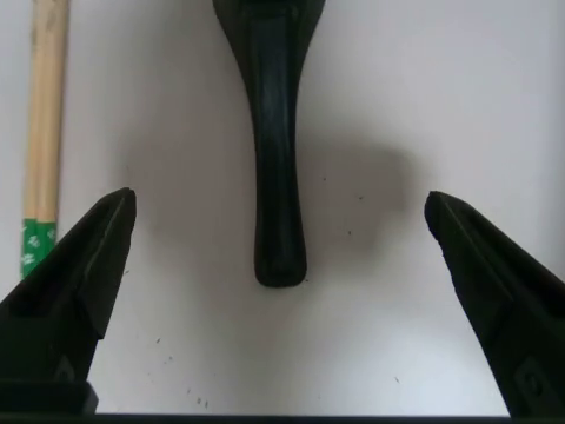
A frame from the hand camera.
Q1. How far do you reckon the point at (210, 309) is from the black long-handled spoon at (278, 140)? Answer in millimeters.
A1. Around 75 millimeters.

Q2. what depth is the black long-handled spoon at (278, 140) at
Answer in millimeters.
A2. Somewhere near 146 millimeters.

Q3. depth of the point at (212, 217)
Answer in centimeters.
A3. Estimated at 15.9 centimeters.

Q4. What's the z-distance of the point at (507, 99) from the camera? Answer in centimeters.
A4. Estimated at 15.8 centimeters.

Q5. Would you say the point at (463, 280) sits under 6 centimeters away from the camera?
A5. no

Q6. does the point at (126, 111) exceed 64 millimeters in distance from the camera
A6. yes

